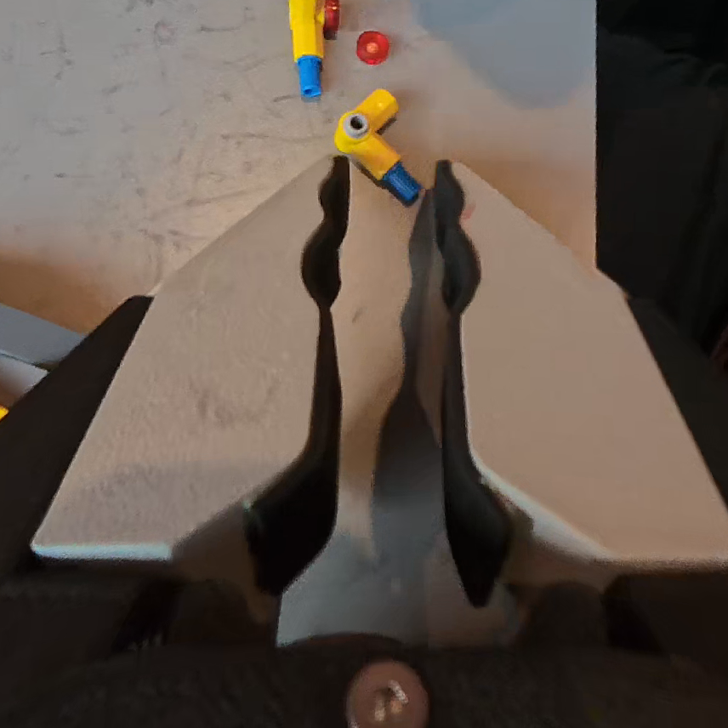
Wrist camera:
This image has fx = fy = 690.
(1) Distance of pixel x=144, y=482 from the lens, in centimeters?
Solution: about 7.5 centimeters
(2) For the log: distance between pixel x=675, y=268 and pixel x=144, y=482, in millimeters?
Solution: about 236 millimeters
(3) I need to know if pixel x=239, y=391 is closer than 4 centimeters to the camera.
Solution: nope
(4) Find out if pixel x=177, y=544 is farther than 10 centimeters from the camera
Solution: nope
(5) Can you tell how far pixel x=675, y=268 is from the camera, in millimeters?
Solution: about 256 millimeters
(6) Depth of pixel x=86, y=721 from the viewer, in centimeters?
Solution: about 5.6 centimeters
